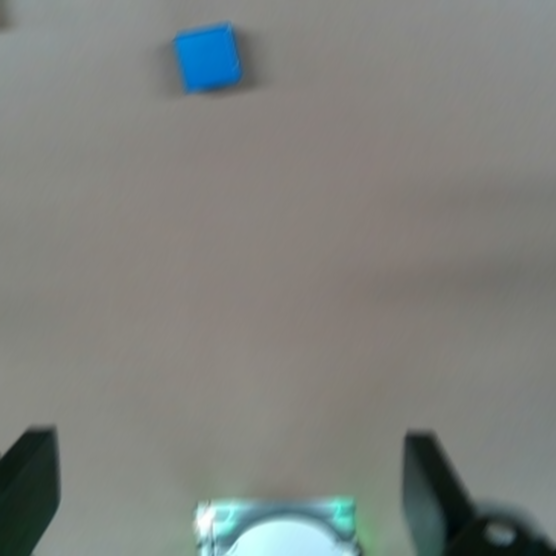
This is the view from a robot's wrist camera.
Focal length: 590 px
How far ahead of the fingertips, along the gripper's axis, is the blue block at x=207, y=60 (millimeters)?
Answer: About 382 mm.
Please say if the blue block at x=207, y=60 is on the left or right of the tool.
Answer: Left.
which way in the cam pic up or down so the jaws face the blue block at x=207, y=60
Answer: Up.
